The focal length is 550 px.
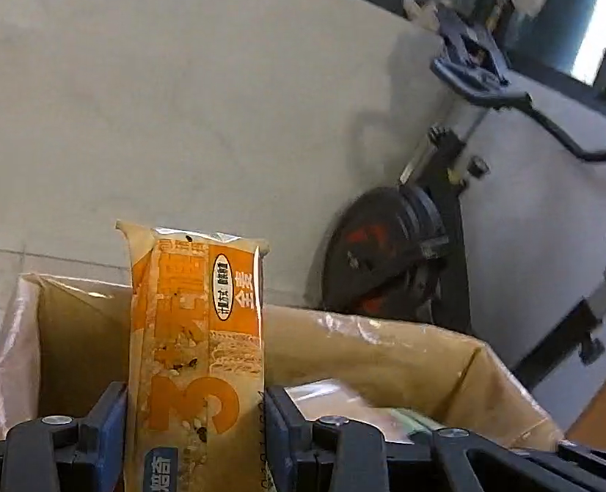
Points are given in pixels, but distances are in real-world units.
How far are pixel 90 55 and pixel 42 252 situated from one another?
58.8 cm

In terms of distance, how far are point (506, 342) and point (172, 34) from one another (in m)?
1.169

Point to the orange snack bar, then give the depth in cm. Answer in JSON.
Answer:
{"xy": [196, 394], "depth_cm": 12.8}

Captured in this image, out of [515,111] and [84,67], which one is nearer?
[84,67]

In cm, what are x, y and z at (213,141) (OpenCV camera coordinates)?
(-24.4, -29.2, 149.4)

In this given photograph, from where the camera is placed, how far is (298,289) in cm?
185.4

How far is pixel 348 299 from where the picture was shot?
1.514m

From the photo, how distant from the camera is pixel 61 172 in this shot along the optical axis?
136.6 cm

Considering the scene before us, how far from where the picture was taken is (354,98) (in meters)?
1.586

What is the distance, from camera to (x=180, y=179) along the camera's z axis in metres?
1.513

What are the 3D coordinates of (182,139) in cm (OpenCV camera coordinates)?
(-32.4, -29.3, 146.0)

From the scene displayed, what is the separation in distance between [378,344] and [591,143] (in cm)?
117.3

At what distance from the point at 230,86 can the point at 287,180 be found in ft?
1.116

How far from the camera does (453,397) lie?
0.344 meters

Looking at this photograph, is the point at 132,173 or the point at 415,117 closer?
the point at 132,173

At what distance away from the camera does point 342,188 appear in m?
1.717

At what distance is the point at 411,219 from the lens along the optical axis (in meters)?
1.396

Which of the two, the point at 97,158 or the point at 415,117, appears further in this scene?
the point at 415,117
